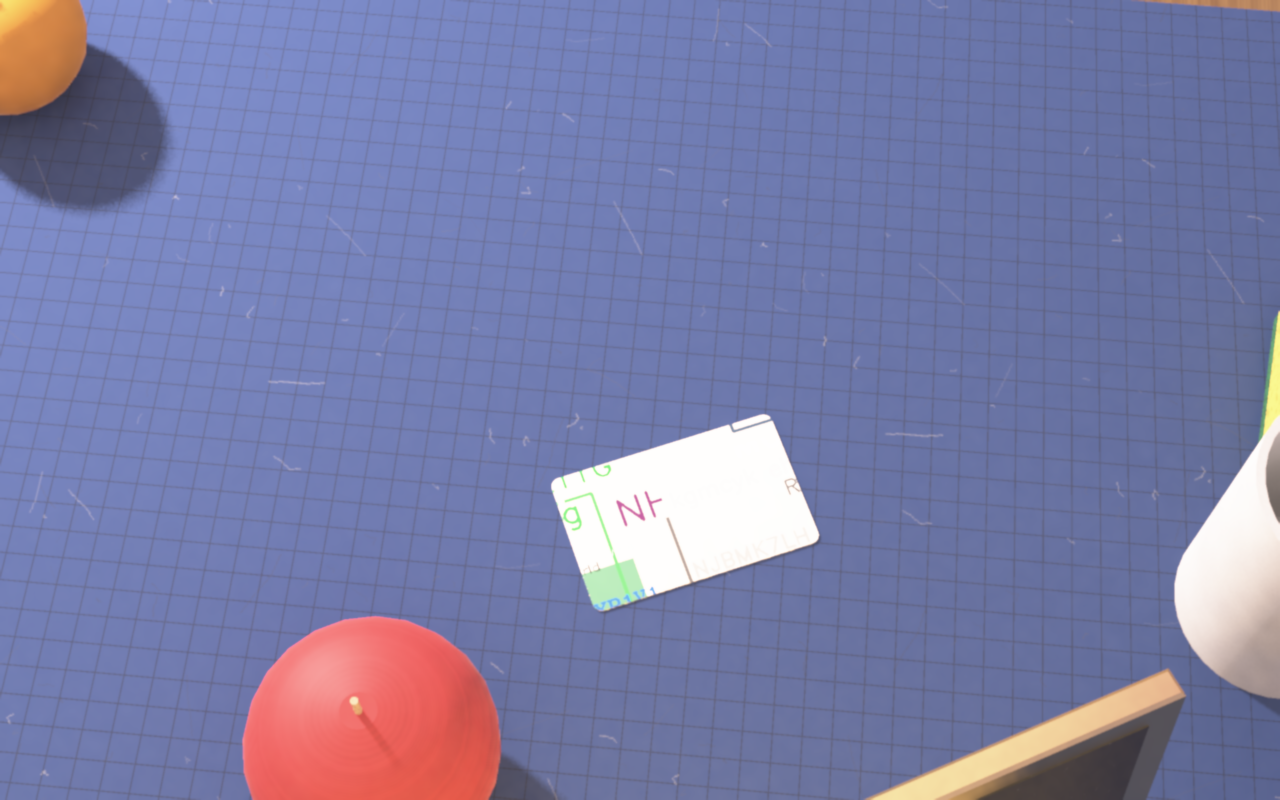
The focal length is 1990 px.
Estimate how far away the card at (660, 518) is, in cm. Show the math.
Actual span ≈ 8.5 cm
Edges: (573, 547), (793, 476)
Span in the image = √((793 − 573)² + (547 − 476)²) = 231 px
Depth = focal length × actual span ÷ span in the image = 1990 × 8.5 ÷ 231 = 73.2 cm
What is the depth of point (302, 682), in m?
0.624
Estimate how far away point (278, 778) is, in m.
0.617
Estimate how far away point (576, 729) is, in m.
0.691
